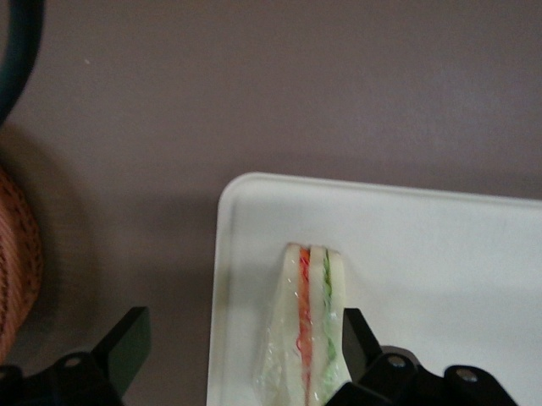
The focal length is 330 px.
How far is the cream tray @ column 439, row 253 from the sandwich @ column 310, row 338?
12.8cm

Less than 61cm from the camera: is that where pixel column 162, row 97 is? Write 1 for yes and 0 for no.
1

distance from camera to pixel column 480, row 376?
9.3cm

